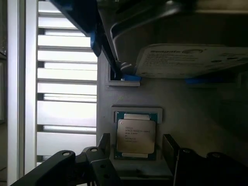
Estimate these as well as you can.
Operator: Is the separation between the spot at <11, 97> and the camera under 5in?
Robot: no
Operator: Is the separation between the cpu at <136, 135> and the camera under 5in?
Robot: no
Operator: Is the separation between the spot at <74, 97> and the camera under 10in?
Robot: yes
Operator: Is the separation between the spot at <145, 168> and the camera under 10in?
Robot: yes
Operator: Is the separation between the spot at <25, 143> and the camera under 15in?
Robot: yes
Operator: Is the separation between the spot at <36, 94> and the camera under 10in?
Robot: yes
